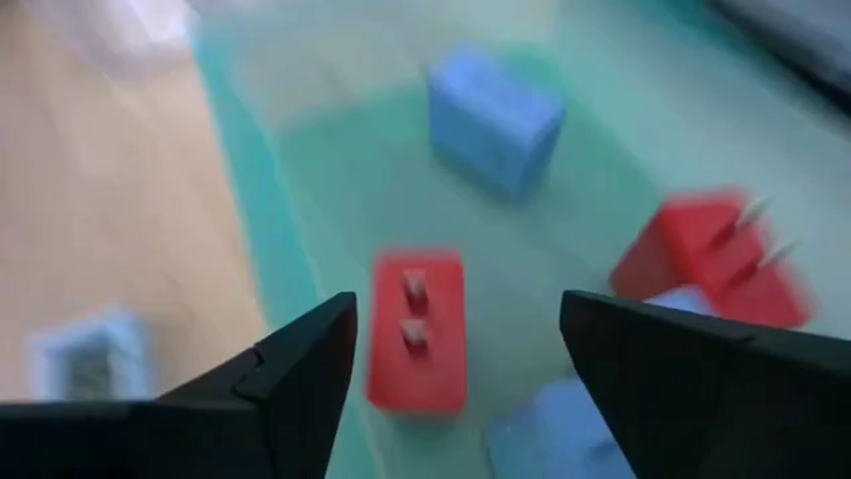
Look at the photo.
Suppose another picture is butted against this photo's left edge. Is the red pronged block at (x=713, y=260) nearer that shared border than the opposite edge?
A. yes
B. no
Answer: B. no
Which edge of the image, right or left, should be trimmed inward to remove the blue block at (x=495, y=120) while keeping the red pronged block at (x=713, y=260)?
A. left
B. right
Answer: A. left
